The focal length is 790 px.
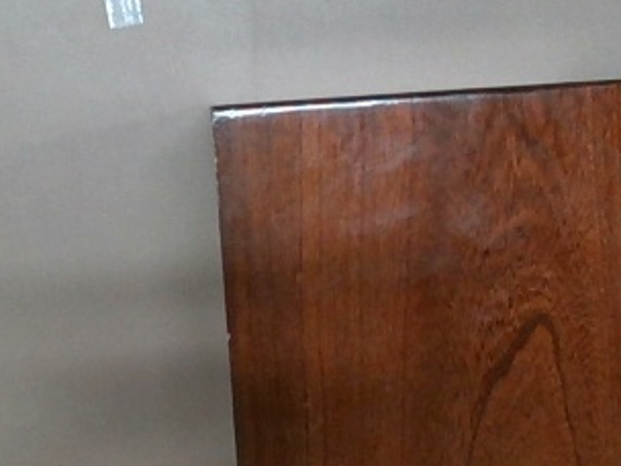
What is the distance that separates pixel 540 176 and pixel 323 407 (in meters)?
0.156

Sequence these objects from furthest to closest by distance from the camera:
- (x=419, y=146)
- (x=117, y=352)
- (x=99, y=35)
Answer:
(x=117, y=352), (x=99, y=35), (x=419, y=146)

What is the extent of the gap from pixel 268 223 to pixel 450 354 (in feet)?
0.373

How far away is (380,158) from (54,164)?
28.5cm

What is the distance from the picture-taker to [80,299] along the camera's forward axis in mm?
582

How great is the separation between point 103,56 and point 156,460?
0.310 metres

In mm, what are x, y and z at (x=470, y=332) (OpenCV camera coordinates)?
(79, 49, 406)

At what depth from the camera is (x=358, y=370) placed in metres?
0.401

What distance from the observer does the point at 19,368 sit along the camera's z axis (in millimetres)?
583

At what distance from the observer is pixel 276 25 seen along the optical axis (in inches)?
22.53

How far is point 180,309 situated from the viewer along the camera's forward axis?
0.593 m

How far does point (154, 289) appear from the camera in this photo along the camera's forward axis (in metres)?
0.588

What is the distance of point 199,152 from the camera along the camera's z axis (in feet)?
1.896

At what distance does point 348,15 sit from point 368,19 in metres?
0.015

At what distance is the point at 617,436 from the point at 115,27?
0.411 m

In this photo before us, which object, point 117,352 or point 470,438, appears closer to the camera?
point 470,438

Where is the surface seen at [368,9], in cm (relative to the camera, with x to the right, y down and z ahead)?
(4.1, -16.3, 58.0)

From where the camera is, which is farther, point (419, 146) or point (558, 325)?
point (558, 325)

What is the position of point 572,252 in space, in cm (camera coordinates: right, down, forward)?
(12.9, 0.9, 40.7)

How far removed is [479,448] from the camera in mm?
417

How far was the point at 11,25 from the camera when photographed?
544 mm

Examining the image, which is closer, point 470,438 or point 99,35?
point 470,438

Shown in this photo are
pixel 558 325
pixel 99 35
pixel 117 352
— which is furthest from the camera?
pixel 117 352
